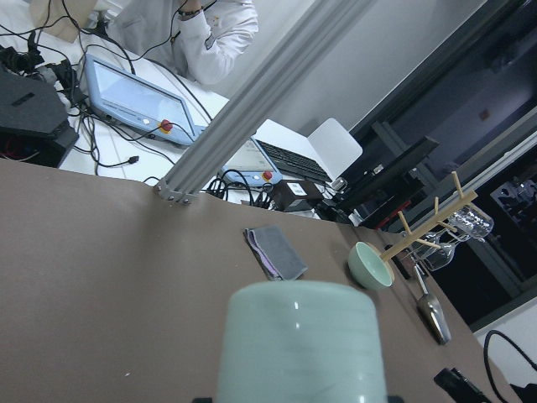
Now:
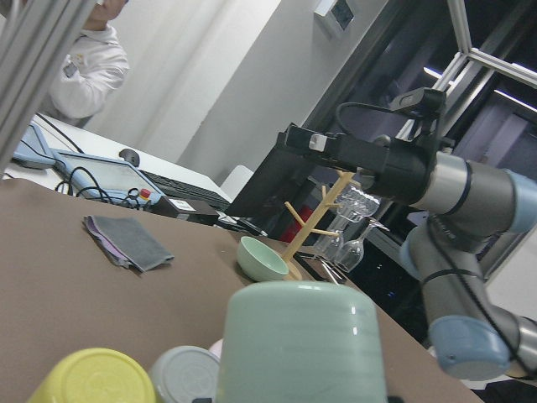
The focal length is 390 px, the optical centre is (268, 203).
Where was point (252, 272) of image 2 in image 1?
[360, 278]
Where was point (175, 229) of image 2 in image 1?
[301, 229]
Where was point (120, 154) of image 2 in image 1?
hidden
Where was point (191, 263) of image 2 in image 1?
[317, 269]
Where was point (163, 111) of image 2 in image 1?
[266, 52]
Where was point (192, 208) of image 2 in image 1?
[304, 192]
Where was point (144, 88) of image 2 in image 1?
hidden
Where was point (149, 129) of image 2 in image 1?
[250, 69]
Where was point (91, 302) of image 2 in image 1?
hidden
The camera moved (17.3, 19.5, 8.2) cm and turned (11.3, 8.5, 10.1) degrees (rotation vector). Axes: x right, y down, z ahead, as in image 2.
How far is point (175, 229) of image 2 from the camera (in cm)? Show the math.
In image 1: (301, 229)
Lens distortion: small
Without the rotation = (301, 229) rotated by (-11.3, -8.5, -10.1) degrees = (254, 307)
Parallax in x = 254 − 175 = 79 px
Pixels from centre = 254 − 268 = -14 px
Depth = (focal length × move right − pixels from centre × move ahead) ÷ parallax = (390 × 17.3 − (-14) × 8.2) ÷ 79 = (6747 − (-114.8)) ÷ 79 = 6861.8 ÷ 79 = 86.9 cm
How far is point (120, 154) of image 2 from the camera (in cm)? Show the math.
In image 1: hidden, so can't triangulate
Depth by eye ≈ 137.7 cm
